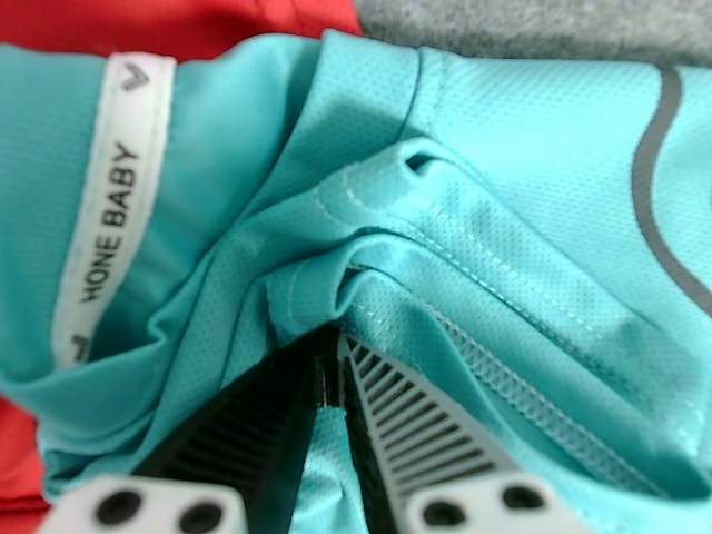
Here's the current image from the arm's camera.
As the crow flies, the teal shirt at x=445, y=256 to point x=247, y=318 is 0.051 meters.
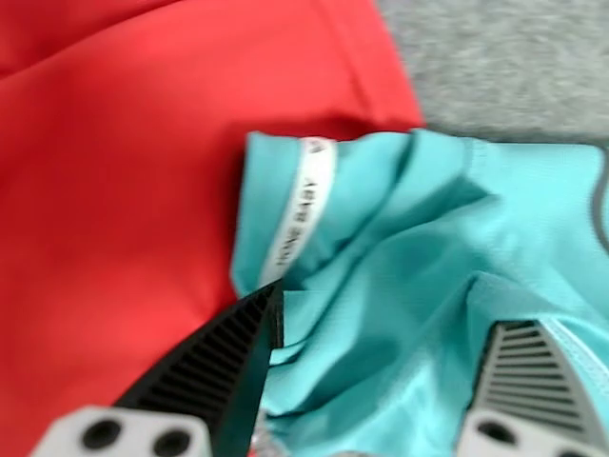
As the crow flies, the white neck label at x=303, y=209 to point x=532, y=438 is 0.087 meters.
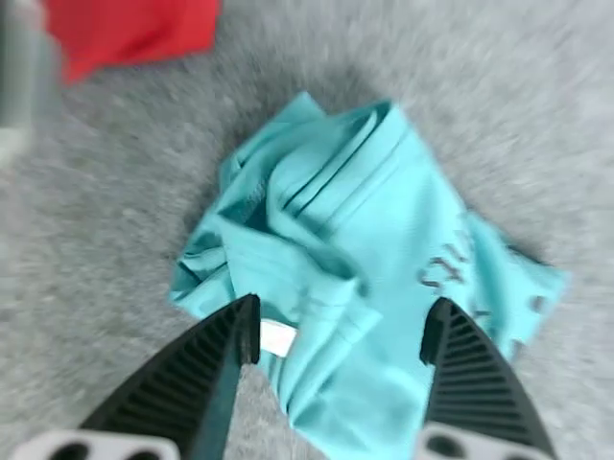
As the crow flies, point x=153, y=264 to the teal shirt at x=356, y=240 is 0.118 meters.
